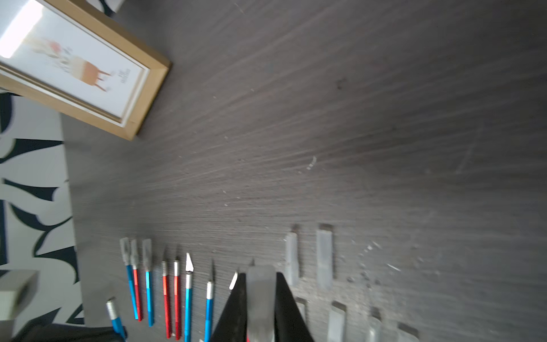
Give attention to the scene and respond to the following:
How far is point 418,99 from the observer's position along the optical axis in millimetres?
122

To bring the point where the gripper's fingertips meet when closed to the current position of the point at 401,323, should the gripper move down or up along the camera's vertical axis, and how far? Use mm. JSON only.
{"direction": "down", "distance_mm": 48}

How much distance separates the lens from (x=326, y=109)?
15.5 cm

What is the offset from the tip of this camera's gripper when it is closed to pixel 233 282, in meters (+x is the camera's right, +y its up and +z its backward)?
(-0.037, -0.070, -0.130)

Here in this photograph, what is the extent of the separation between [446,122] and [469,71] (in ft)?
0.089

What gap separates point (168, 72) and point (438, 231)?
0.331 metres

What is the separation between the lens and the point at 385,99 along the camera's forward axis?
132 millimetres

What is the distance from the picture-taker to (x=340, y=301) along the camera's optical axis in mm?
157

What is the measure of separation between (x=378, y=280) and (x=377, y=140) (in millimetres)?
96

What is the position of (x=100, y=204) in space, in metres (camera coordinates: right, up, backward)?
(-0.398, -0.072, -0.462)

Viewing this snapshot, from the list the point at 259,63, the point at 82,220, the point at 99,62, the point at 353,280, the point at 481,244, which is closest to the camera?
the point at 481,244

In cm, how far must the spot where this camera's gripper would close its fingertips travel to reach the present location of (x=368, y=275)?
9.4

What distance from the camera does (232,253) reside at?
0.739 feet

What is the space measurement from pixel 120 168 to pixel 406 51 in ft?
1.536

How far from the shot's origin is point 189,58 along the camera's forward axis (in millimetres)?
245

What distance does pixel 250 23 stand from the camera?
191 millimetres

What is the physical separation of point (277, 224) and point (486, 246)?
0.138m

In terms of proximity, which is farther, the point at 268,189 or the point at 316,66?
the point at 268,189

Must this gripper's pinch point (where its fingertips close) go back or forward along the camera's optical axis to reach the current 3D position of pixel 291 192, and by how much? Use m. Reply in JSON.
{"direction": "forward", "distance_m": 0.081}

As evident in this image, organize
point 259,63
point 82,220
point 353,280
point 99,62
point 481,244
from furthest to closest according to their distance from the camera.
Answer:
point 82,220, point 99,62, point 259,63, point 353,280, point 481,244

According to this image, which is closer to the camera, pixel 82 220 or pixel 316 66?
pixel 316 66

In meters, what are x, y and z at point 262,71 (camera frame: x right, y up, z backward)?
(-0.002, 0.091, -0.187)

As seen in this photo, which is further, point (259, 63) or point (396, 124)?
point (259, 63)

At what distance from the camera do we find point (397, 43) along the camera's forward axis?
126mm

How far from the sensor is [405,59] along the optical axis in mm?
125

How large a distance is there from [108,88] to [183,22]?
0.432ft

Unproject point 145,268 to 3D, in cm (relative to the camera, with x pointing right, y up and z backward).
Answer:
(-20.3, -15.3, -32.7)
